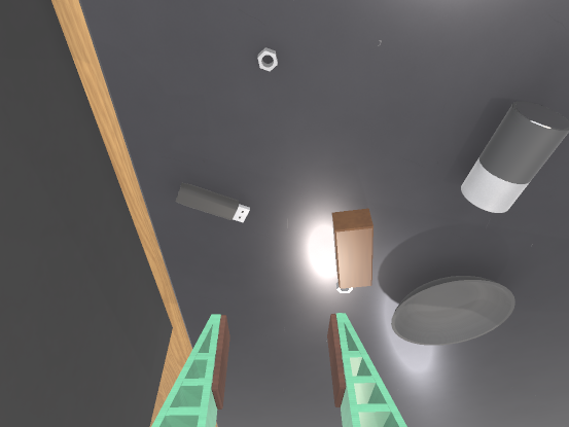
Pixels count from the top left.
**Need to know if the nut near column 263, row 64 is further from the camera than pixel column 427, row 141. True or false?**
False

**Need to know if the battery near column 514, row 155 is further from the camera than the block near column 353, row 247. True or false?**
False

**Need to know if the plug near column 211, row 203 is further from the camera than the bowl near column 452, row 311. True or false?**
False

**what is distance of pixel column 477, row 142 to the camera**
24.2 cm

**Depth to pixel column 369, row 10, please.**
19.0 cm

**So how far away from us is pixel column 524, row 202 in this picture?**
27.7 cm

